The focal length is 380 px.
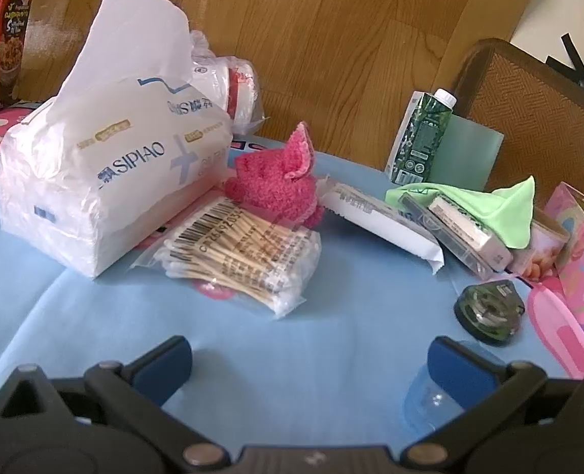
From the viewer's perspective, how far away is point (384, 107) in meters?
0.49

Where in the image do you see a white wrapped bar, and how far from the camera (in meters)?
(382,222), 0.255 meters

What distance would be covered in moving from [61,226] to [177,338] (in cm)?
8.7

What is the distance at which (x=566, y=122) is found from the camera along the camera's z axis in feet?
1.48

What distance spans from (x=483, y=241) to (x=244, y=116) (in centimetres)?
26.4

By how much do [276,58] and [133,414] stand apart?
1.548 ft

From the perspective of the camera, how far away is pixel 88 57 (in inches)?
5.40

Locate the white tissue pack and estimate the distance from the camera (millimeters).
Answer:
(103,179), 161 millimeters

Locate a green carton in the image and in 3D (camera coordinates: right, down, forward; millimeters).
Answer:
(422, 133), at (157, -127, 428)

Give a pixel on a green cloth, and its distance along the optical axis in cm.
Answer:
[504,204], 28.4 cm

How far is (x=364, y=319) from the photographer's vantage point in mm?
204

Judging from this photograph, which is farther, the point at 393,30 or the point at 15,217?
the point at 393,30

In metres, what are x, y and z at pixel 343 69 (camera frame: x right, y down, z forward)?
(0.065, -0.222, 0.462)

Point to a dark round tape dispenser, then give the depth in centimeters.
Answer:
(488, 311), 21.9 centimeters

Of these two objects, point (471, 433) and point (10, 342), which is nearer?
point (471, 433)

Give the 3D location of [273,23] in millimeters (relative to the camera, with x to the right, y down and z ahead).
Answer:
(-27, -276, 430)

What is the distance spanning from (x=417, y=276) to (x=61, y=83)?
0.54 meters

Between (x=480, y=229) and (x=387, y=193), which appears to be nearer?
(x=480, y=229)

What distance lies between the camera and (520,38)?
419 millimetres

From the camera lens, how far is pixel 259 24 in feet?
1.42

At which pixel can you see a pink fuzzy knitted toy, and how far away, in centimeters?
(278, 179), 22.7 centimeters

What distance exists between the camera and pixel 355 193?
0.28 metres

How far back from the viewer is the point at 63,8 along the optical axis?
39.9cm
